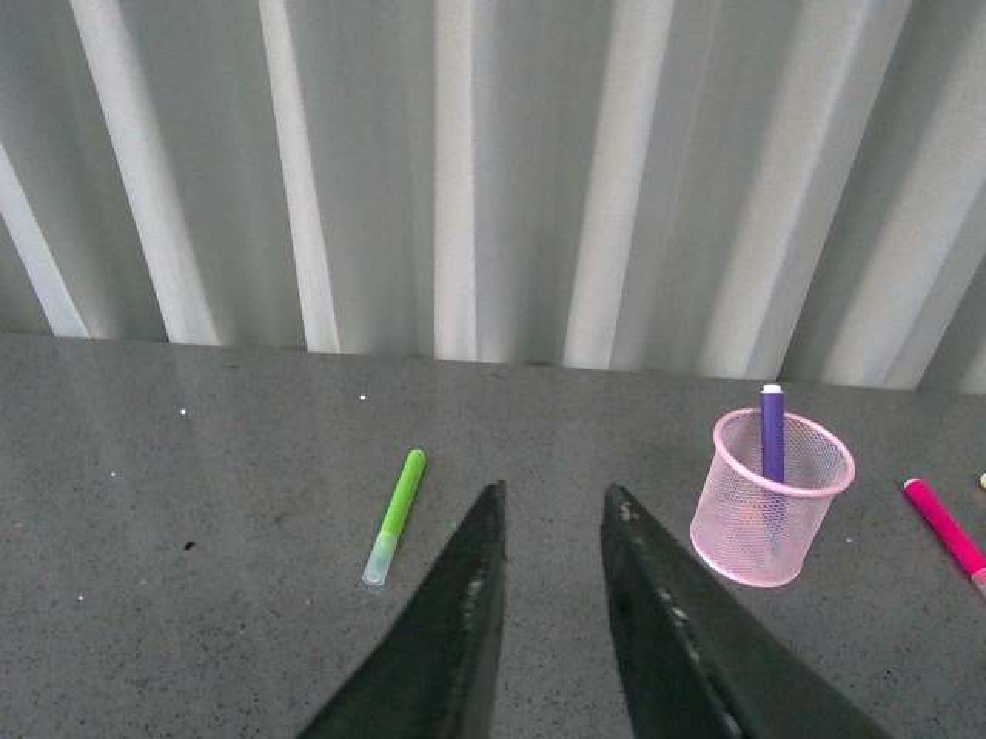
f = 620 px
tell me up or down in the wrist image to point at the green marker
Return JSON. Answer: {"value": "down"}
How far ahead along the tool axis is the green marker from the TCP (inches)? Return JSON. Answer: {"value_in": 8.9}
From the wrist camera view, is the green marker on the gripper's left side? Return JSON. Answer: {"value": true}
